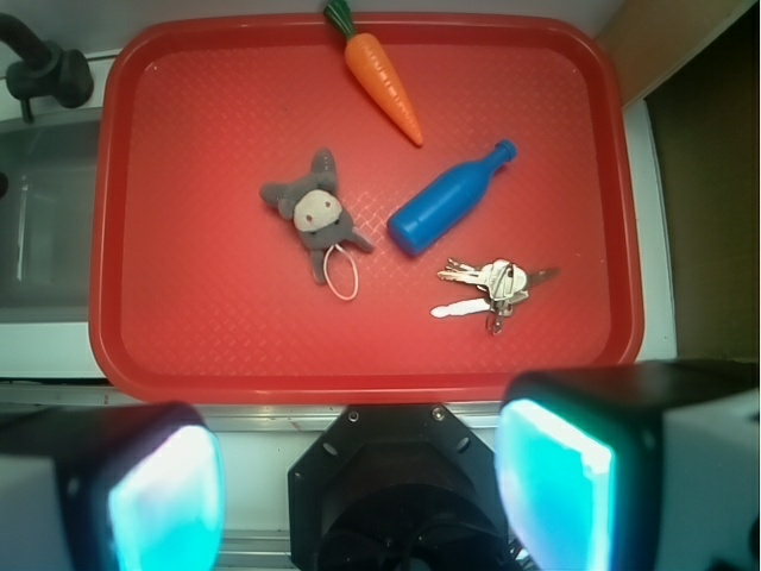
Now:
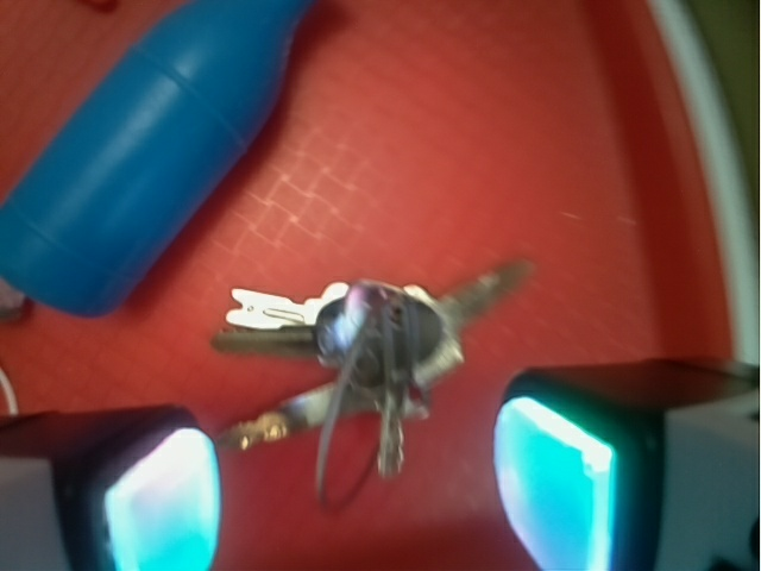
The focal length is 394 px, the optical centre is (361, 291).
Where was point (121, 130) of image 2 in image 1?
[443, 197]
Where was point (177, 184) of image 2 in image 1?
[451, 216]
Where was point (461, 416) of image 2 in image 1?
[525, 323]
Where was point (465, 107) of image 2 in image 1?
[543, 206]
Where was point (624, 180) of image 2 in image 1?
[605, 244]
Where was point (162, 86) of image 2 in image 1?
[456, 186]
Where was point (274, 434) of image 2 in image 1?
[452, 313]
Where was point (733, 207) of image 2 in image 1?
[662, 266]
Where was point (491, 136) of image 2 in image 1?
[552, 218]
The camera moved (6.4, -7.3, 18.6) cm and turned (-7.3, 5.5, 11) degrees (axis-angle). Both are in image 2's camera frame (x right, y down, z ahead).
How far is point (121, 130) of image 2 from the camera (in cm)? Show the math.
Same point in image 1: (443, 197)
Lens distortion: too large to triangulate
Depth ≈ 7.8 cm
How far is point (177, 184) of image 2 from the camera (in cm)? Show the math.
Same point in image 1: (451, 216)
Lens distortion: small
Corrected for the turn = (451, 216) rotated by (7.3, -5.5, -11) degrees = (394, 152)
Shift in x = 394 - 177 = 217 px
Pixels from centre = 394 - 361 = 33 px
Depth = (focal length * move right - pixels from centre * move ahead) / shift = (394 * 6.4 - 33 * 18.6) / 217 = (2521.6 - 613.8) / 217 = 1907.8 / 217 = 8.8 cm
